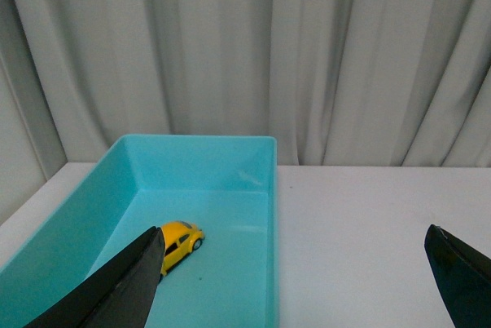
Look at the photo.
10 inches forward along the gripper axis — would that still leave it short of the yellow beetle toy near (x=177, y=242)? No
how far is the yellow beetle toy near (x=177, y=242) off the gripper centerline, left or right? Left 4.1 inches
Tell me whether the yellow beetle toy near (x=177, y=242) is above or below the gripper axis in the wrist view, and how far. Down 7.9 inches
